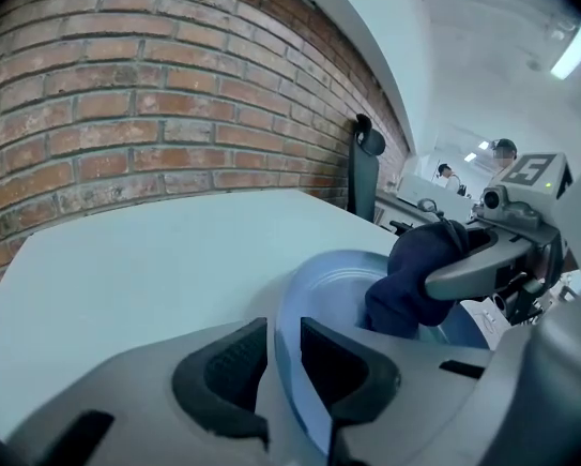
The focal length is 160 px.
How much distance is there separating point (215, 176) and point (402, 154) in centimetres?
247.9

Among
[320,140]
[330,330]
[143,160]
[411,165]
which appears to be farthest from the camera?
[411,165]

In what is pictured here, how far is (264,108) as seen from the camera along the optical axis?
39.7 cm

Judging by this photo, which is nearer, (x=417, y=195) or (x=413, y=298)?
(x=413, y=298)

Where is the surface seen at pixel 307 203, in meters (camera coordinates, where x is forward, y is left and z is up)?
(0.508, -0.054, 0.095)

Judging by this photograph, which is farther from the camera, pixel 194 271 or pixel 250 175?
pixel 250 175

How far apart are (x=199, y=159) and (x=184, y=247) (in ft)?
0.84

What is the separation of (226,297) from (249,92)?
18.86 inches

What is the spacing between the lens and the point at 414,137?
4.737 feet

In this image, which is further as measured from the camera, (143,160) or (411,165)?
(411,165)

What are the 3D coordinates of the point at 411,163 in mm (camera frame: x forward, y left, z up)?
(2199, -1968, 1144)

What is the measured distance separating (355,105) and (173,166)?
867mm

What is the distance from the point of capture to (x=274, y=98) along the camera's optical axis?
399mm

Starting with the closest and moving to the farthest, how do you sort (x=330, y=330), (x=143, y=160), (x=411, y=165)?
1. (x=330, y=330)
2. (x=143, y=160)
3. (x=411, y=165)

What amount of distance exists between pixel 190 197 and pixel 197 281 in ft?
0.95

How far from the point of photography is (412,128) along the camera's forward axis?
120.3 cm

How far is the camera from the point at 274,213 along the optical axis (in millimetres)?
377

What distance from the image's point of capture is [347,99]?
616mm

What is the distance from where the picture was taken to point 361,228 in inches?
16.08

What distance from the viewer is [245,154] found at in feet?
1.41

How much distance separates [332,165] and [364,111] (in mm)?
414

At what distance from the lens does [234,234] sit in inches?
10.46

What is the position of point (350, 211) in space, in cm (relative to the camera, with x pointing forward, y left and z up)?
(73.9, -28.2, 10.2)
